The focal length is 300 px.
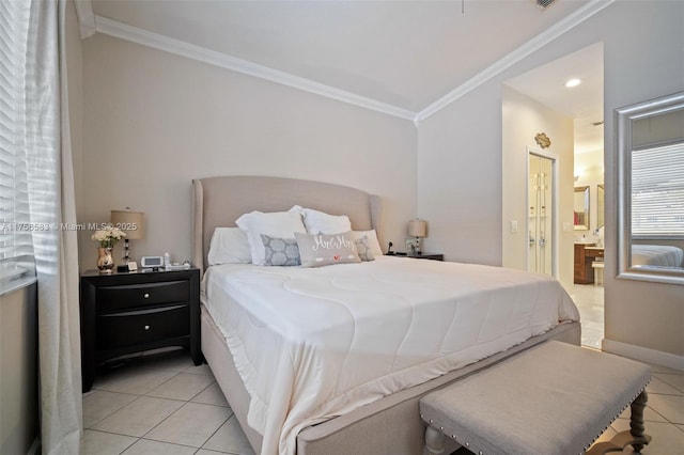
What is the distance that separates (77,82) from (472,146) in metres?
3.83

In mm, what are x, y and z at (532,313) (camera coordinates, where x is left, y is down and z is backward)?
(-1099, 495, -1712)

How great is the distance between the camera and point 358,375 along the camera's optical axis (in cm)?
104

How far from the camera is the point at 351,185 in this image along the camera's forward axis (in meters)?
3.79

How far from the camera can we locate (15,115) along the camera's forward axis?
1300 mm

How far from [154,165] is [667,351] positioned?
14.4ft

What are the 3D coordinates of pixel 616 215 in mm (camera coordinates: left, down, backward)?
(-2264, -101, -2455)

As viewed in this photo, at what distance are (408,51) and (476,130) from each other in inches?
50.1

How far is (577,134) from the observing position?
195 inches

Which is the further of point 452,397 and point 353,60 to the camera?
point 353,60

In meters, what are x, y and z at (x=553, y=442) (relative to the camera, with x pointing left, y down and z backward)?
(-0.59, 0.60, -0.83)

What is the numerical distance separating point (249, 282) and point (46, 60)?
143 cm

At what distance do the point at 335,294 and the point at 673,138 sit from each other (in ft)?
9.33

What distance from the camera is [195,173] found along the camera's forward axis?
284 centimetres

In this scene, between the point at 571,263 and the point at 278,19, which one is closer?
the point at 278,19

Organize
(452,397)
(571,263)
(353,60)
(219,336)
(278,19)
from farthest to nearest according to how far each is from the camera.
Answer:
(571,263) > (353,60) > (278,19) > (219,336) > (452,397)

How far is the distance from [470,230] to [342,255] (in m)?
1.93

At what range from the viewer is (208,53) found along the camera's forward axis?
9.43 feet

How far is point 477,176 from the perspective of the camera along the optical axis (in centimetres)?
356

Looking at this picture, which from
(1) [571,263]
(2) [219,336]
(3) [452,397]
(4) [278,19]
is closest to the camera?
(3) [452,397]

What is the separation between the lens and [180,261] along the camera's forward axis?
2.74m

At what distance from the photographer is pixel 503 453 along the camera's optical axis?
85cm

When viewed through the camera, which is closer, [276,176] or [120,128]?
[120,128]
